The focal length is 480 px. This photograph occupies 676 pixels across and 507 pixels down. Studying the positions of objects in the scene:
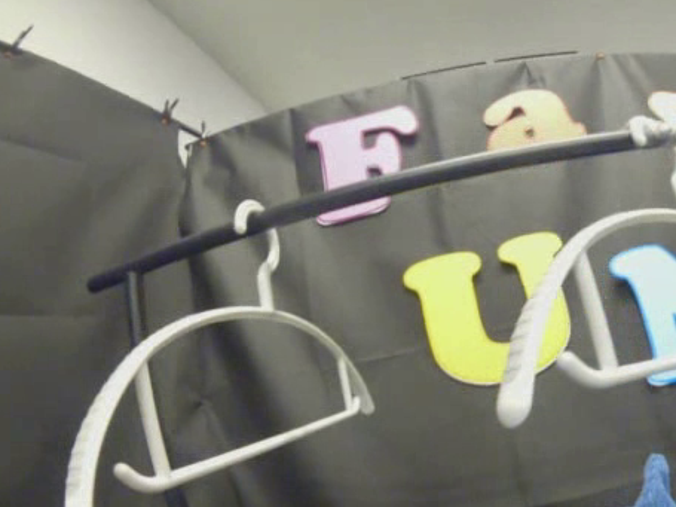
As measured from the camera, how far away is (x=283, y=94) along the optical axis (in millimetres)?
3006

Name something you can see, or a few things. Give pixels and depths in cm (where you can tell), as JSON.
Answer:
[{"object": "white plastic hanger", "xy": [648, 298]}, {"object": "black metal rail", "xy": [461, 171], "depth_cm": 32.8}]

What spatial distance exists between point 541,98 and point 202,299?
39.73 inches

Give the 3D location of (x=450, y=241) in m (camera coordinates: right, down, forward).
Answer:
(0.238, -0.031, 0.996)

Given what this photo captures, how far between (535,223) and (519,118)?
34.7 centimetres

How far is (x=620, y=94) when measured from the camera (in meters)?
1.032

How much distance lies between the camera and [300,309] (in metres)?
1.047

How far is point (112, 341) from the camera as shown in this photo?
0.891 meters

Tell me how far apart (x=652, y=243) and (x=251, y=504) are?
1.070 metres

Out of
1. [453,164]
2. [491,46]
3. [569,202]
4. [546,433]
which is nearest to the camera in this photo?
[453,164]

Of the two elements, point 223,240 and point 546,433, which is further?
point 546,433

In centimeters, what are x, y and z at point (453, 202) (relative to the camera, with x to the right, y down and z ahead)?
(25.2, -13.2, 103.7)

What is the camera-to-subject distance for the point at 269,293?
1.182 feet

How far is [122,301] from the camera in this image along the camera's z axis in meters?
0.965

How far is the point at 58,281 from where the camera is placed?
0.827m

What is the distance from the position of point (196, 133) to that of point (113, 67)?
68.5cm

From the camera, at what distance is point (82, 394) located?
764 millimetres

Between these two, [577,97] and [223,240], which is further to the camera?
[577,97]
